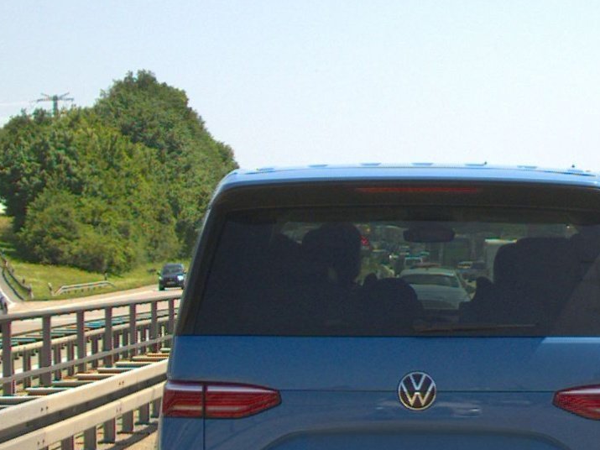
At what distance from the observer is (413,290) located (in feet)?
32.0

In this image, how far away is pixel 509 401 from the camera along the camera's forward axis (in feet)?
31.4

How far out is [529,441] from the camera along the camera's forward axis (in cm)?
958

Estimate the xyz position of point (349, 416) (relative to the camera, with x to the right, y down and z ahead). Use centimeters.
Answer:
(17, 63, 955)

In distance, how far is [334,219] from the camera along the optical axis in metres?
9.69

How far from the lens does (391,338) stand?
9.59 meters

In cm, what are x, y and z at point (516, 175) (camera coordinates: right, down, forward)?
(75, -17, 1001)

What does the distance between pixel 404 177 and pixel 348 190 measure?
44 cm

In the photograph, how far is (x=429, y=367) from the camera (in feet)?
31.3

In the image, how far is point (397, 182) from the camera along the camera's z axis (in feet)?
32.3

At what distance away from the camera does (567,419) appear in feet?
31.3

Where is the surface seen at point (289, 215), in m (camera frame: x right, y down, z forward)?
(-0.04, -0.03, 9.71)

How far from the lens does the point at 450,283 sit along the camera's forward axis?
9.52m
